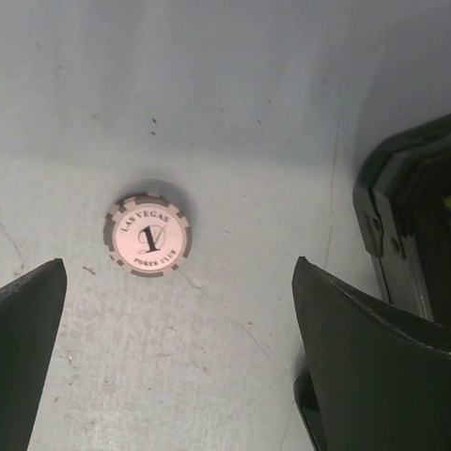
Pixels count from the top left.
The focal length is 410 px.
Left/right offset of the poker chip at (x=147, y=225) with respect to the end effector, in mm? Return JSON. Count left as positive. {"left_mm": 15}
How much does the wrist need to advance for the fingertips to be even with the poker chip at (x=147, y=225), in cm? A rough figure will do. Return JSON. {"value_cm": 4}
